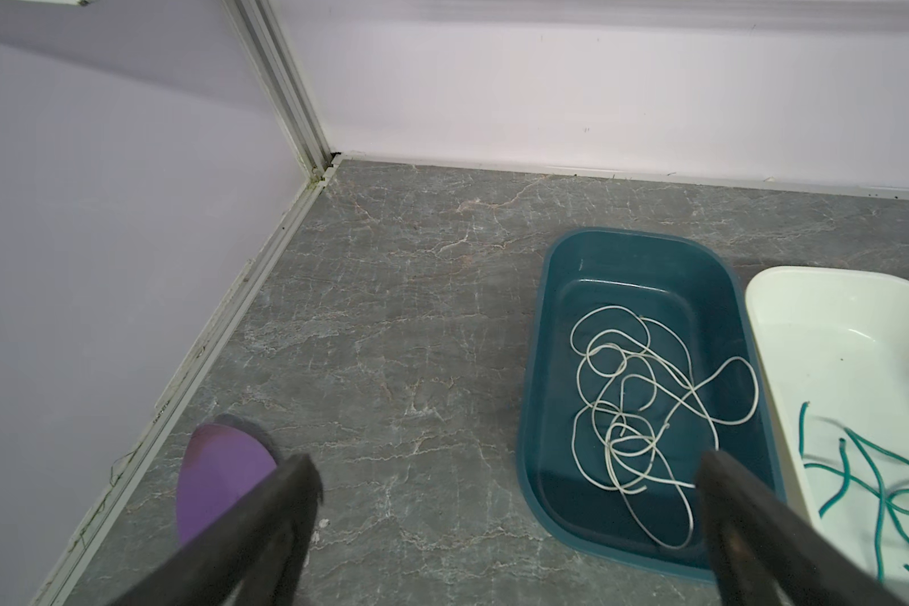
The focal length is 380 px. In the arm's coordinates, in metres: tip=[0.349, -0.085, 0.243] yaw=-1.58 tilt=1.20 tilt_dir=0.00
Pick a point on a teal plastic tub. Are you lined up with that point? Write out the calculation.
Teal plastic tub: at (626, 235)
Where the gripper would land, going straight down: (503, 577)
Error right in the picture ~ 0.121 m
Error up in the picture ~ 0.232 m
Picture right, in the arm's axes = (cos(yaw), sin(yaw)) = (cos(-1.58), sin(-1.58)) = (-0.009, -1.000)
Picture up, in the arm's axes = (-sin(yaw), cos(yaw)) = (1.000, -0.009)
Move = error right * picture right + error up * picture up = 0.121 * (-0.009, -1.000) + 0.232 * (1.000, -0.009) = (0.231, -0.123) m
New position = tip + move = (0.349, -0.085) + (0.231, -0.123) = (0.580, -0.208) m
Distance to move = sqrt(0.231**2 + (-0.123)**2) = 0.262 m
Lined up (within 0.02 m)? 0.262 >= 0.02, so no
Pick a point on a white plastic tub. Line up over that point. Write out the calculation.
White plastic tub: at (832, 276)
Where the gripper would land, going straight down: (503, 577)
Error right in the picture ~ 0.287 m
Error up in the picture ~ 0.183 m
Picture right, in the arm's axes = (cos(yaw), sin(yaw)) = (cos(-1.58), sin(-1.58)) = (-0.009, -1.000)
Picture up, in the arm's axes = (-sin(yaw), cos(yaw)) = (1.000, -0.009)
Move = error right * picture right + error up * picture up = 0.287 * (-0.009, -1.000) + 0.183 * (1.000, -0.009) = (0.180, -0.289) m
New position = tip + move = (0.349, -0.085) + (0.180, -0.289) = (0.529, -0.374) m
Distance to move = sqrt(0.180**2 + (-0.289)**2) = 0.340 m
Lined up to begin with (within 0.02 m)? 0.340 >= 0.02, so no
